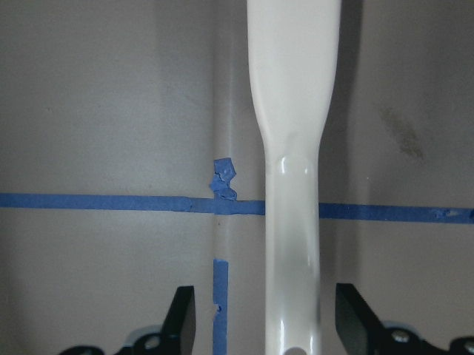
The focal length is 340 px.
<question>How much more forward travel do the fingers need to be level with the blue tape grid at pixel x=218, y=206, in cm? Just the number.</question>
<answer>6.0</answer>
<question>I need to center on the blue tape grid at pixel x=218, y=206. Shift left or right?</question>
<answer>left</answer>
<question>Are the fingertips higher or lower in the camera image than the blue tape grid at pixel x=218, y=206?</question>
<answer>lower</answer>
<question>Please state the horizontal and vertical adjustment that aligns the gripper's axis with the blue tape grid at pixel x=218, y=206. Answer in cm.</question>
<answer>2.5 left / 3.3 up</answer>
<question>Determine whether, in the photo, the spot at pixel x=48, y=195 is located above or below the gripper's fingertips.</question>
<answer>above</answer>
